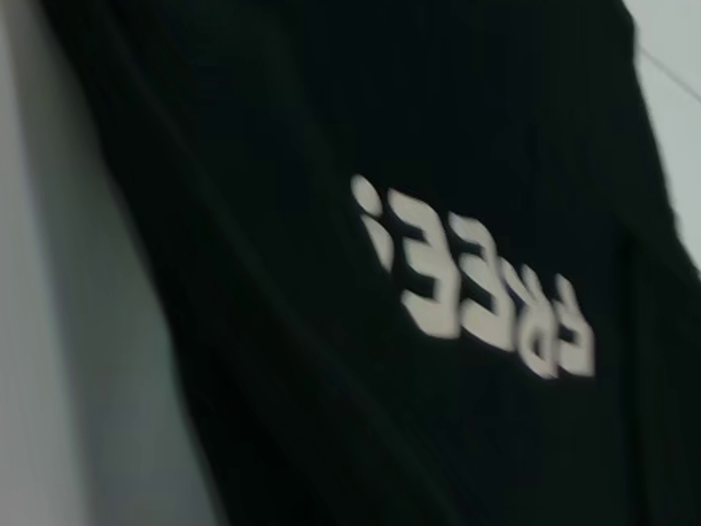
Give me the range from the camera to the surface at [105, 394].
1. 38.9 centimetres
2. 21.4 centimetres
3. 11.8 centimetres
2

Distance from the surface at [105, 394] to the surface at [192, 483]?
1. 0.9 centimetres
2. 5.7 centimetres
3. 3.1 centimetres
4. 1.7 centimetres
3

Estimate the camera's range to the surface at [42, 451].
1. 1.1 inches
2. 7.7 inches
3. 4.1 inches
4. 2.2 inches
2

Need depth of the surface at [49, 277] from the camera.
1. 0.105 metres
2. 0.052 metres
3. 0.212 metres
3

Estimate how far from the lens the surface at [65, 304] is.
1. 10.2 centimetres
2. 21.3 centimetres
2

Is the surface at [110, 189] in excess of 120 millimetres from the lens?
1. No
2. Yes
2

